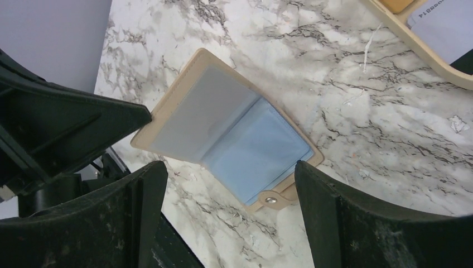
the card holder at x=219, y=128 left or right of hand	Left
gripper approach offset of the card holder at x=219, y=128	7.0 cm
